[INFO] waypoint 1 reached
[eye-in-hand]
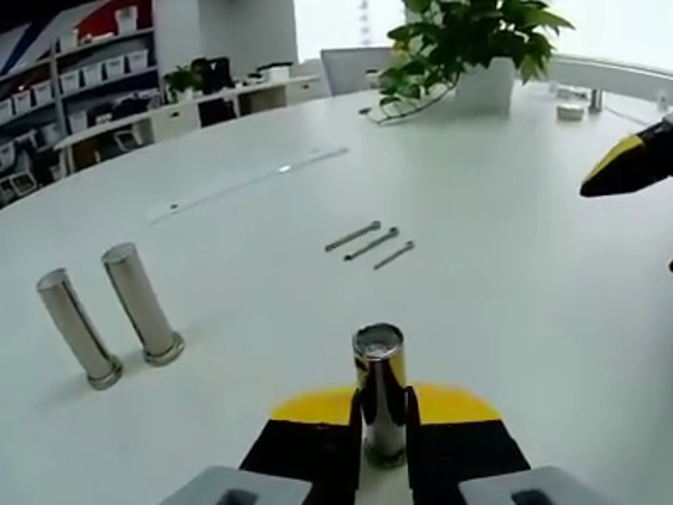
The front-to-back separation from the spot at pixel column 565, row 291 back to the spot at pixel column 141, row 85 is 3904 millimetres.
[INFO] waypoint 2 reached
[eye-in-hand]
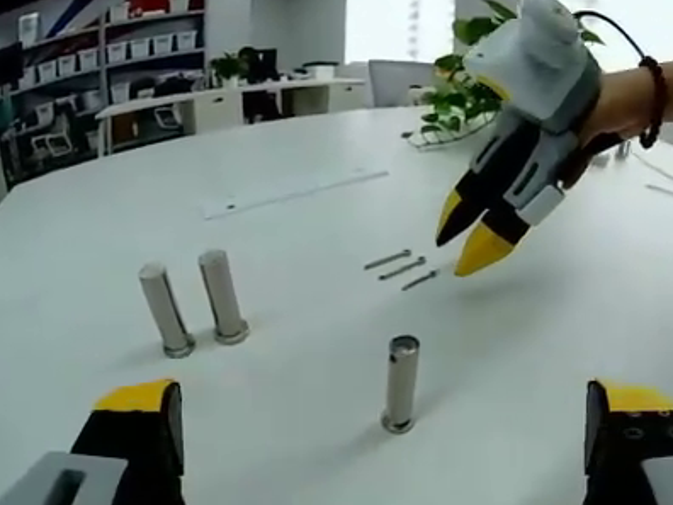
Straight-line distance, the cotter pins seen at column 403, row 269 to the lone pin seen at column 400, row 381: 169 millimetres.
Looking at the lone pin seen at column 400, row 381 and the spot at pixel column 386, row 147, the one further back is the spot at pixel column 386, row 147.
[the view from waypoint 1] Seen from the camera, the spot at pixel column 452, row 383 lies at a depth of 146 millimetres.
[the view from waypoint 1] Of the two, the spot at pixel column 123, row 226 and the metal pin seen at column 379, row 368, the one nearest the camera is the metal pin seen at column 379, row 368.
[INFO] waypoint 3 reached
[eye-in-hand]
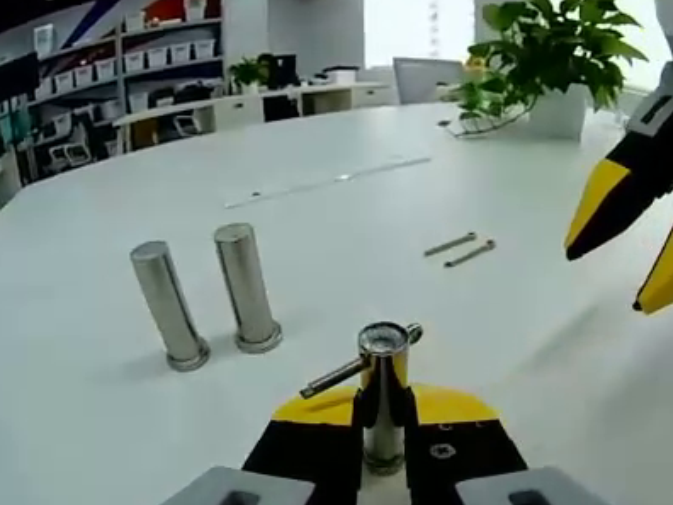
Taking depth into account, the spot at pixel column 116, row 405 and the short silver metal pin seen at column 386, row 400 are 139 millimetres apart.
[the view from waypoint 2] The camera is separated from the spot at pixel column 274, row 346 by 241 millimetres.
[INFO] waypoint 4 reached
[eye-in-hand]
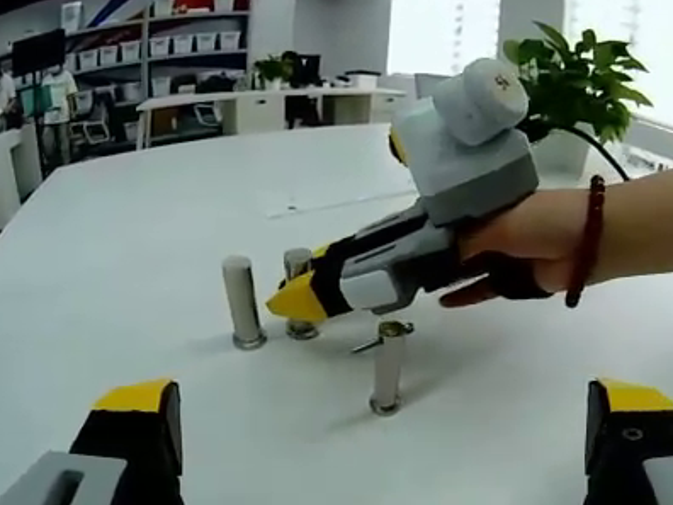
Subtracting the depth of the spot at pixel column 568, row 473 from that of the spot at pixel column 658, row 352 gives 64 millimetres.
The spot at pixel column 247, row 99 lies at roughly 2669 millimetres from the camera.
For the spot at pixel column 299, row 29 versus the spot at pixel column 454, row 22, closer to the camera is the spot at pixel column 454, row 22.
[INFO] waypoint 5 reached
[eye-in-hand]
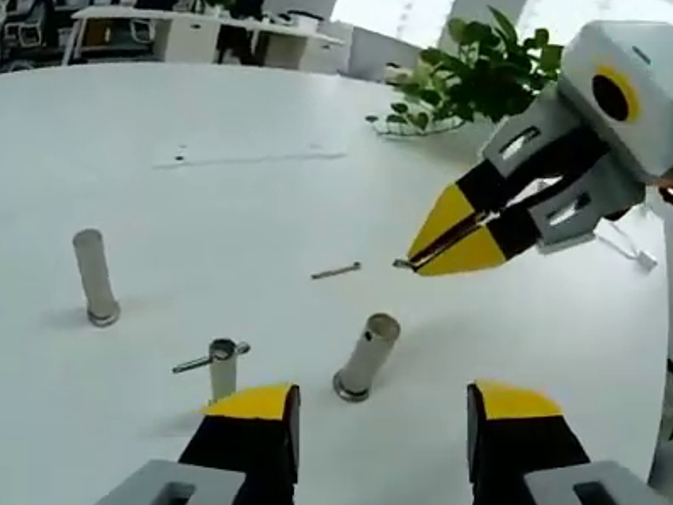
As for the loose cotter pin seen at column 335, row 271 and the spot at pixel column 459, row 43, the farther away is the spot at pixel column 459, row 43.
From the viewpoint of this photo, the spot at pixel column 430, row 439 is 207 millimetres away.
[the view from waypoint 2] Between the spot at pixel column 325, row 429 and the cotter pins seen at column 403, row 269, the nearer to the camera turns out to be the spot at pixel column 325, row 429.
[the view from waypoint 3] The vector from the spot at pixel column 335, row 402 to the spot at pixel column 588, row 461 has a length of 107 millimetres.
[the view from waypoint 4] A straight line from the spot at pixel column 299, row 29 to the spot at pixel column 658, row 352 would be 5944 millimetres long.
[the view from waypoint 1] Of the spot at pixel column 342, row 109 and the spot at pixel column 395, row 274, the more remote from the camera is the spot at pixel column 342, row 109.
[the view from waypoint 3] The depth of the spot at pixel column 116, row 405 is 145 millimetres.
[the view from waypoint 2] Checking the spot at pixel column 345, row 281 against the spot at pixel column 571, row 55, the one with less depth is the spot at pixel column 571, row 55.
